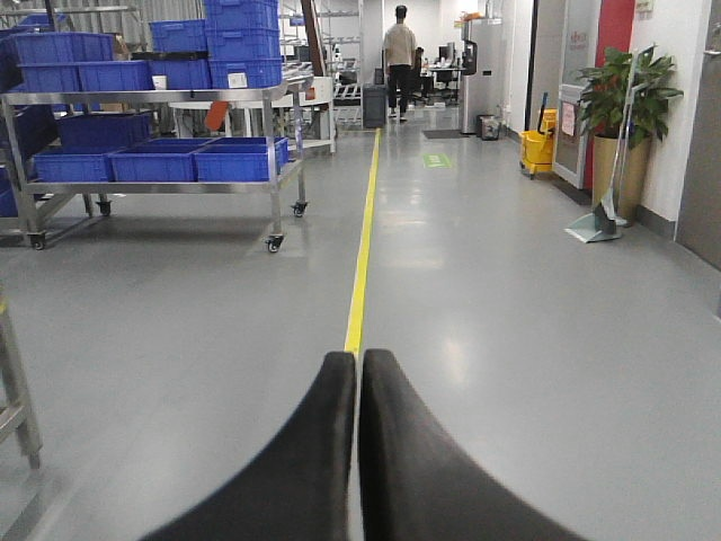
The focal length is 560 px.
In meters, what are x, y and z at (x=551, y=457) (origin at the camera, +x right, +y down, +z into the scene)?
(0.511, 0.547, 1.506)

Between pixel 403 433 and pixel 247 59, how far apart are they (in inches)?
124.45

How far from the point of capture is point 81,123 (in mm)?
3325

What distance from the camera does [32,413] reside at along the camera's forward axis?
1.488 m

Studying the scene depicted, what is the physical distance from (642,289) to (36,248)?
125.23 inches

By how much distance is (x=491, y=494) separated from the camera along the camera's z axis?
0.069 m

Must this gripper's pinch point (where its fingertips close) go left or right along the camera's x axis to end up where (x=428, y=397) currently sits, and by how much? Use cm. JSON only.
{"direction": "right", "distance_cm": 21.7}

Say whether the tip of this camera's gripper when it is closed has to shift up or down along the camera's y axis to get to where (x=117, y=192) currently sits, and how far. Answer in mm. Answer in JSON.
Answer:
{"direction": "up", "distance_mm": 366}

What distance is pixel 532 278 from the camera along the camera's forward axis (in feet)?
8.679

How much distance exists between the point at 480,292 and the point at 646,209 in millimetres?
1473

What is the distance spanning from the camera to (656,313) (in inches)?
89.88

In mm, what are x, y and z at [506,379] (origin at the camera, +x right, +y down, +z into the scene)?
(485, 420, 1859)

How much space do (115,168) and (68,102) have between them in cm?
41.0

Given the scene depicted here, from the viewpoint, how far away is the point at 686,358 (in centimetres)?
195.5

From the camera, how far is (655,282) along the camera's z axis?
2.587 metres

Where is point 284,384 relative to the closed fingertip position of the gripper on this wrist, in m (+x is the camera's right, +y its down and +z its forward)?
(-0.252, 0.409, 1.734)

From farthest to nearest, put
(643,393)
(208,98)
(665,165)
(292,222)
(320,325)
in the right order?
(292,222) → (665,165) → (208,98) → (320,325) → (643,393)

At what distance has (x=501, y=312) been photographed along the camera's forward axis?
2.324 meters

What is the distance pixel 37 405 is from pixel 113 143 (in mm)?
2004

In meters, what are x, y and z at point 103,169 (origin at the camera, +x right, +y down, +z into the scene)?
(-1.422, -0.461, 3.105)

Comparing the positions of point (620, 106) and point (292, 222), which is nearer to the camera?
point (620, 106)

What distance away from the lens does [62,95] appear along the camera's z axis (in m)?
3.039

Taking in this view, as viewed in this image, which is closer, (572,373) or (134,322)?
(572,373)

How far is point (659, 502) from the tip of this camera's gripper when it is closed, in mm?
1533

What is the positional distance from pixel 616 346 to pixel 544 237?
125.1cm

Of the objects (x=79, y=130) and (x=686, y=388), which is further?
(x=79, y=130)

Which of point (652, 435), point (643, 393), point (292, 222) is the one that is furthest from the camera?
point (292, 222)
